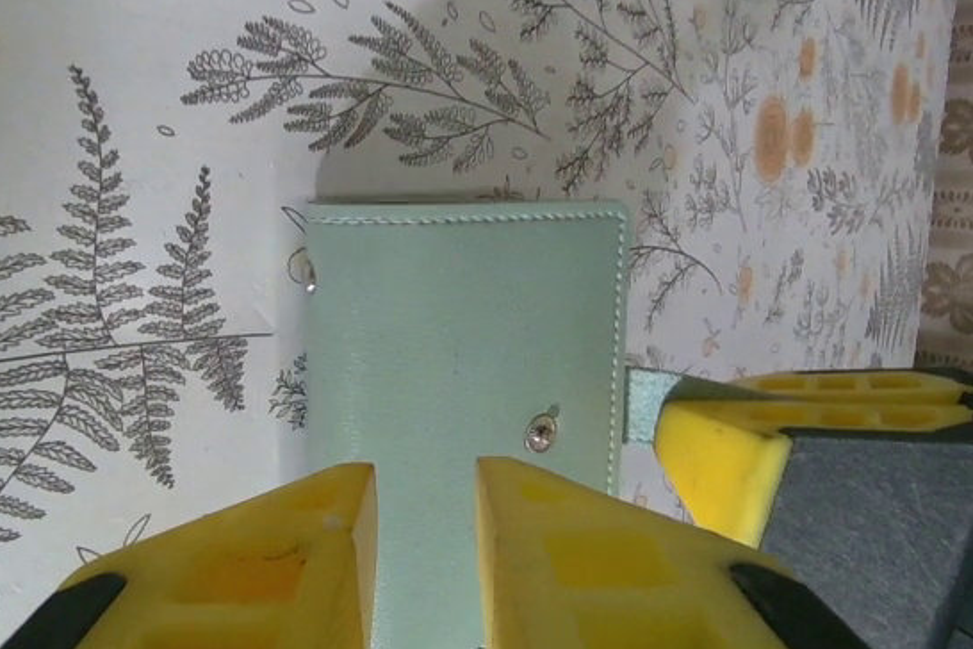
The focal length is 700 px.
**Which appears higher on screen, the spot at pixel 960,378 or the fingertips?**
the spot at pixel 960,378

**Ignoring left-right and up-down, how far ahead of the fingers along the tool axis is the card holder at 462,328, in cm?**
5.7 cm

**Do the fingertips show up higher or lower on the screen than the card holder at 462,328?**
lower

